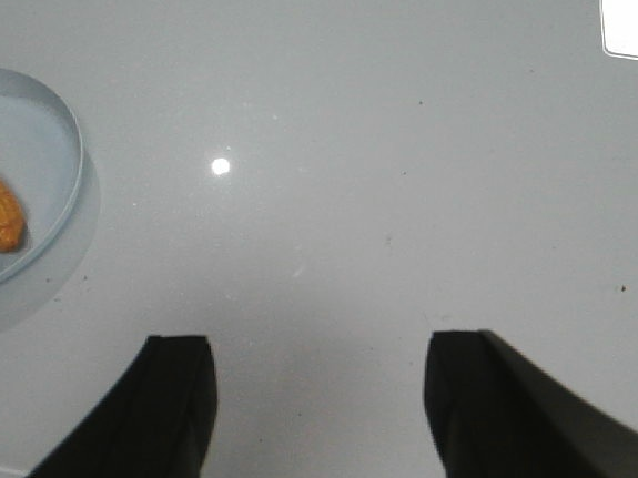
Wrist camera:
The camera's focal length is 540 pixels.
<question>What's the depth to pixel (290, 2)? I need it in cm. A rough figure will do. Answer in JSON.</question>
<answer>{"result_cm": 46}</answer>
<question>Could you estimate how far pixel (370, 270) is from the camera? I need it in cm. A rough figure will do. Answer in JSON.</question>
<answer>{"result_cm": 36}</answer>
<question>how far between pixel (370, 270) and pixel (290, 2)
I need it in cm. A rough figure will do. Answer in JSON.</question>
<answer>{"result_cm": 25}</answer>
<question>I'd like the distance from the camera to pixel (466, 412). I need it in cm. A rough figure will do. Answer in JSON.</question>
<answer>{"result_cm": 9}</answer>
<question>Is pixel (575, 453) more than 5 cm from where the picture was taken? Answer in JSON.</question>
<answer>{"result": true}</answer>
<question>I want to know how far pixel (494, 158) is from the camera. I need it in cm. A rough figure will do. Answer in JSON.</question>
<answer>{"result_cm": 40}</answer>
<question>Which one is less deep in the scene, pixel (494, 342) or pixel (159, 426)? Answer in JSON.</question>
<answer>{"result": "pixel (159, 426)"}</answer>
